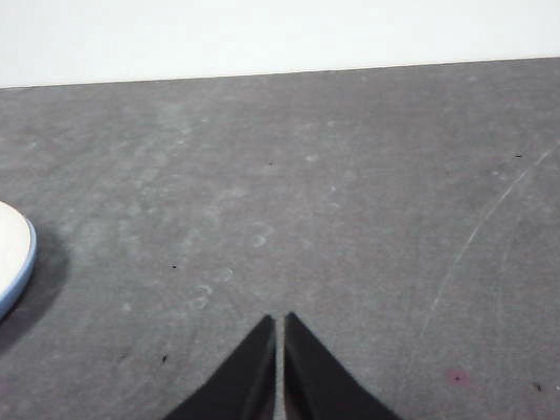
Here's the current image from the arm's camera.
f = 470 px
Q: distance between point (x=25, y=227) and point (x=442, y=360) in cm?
Best guess: 29.6 centimetres.
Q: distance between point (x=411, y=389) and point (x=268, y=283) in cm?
Best guess: 11.4 centimetres.
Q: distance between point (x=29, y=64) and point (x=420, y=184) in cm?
Best guess: 63.3 centimetres.
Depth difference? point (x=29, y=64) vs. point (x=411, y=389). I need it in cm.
Estimated 49.0 centimetres.
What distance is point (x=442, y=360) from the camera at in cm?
About 25.3 centimetres.
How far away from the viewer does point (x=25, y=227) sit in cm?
Roughly 34.5 centimetres.
